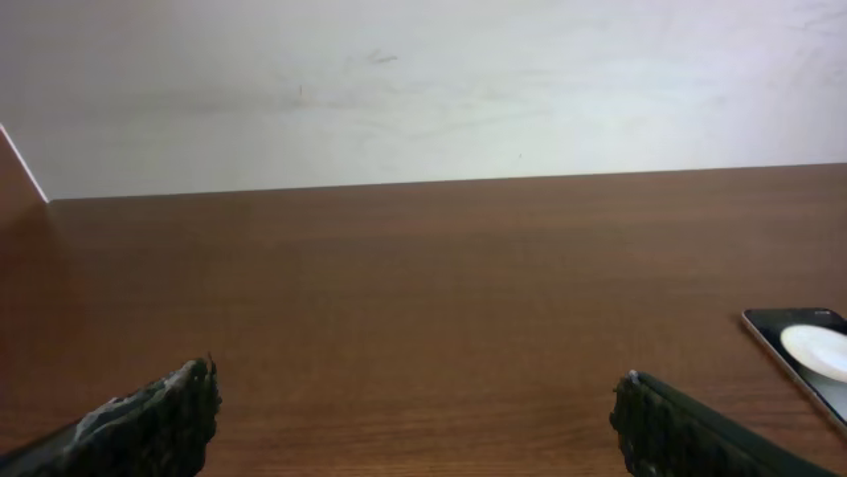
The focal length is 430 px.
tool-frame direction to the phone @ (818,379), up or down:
down
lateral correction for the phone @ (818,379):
right
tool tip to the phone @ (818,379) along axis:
0.15 metres
